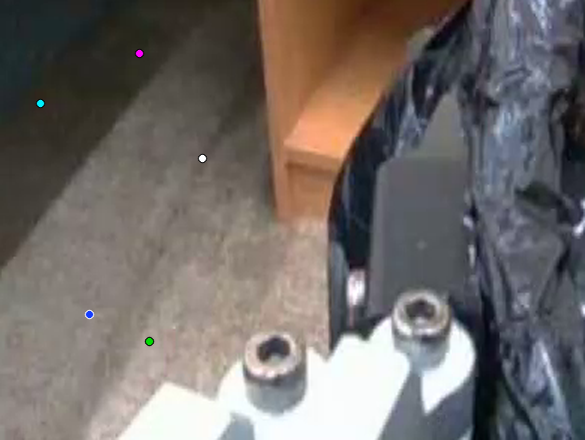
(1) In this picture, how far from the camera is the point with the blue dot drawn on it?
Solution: 67.4 centimetres
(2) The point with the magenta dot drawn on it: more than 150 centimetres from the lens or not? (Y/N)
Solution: N
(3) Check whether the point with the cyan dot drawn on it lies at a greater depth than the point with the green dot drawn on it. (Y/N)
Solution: Y
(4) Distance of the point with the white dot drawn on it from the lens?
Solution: 79.6 centimetres
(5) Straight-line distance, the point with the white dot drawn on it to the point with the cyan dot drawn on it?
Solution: 21.8 centimetres
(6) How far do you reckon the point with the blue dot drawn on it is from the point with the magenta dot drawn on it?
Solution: 34.4 centimetres
